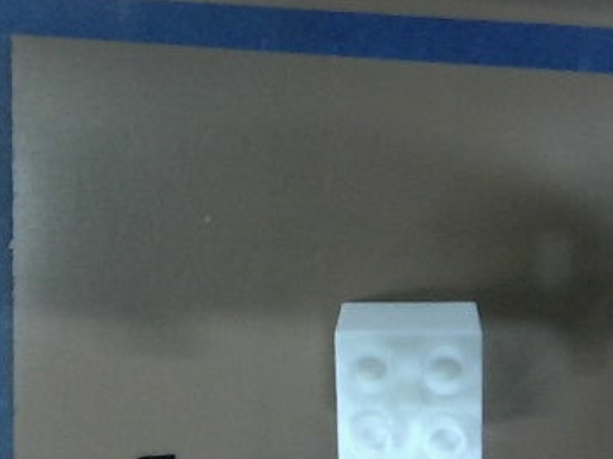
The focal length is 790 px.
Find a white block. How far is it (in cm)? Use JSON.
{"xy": [410, 358], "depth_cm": 17.1}
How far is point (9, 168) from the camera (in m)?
0.190
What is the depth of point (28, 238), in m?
0.193
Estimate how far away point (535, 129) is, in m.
0.180
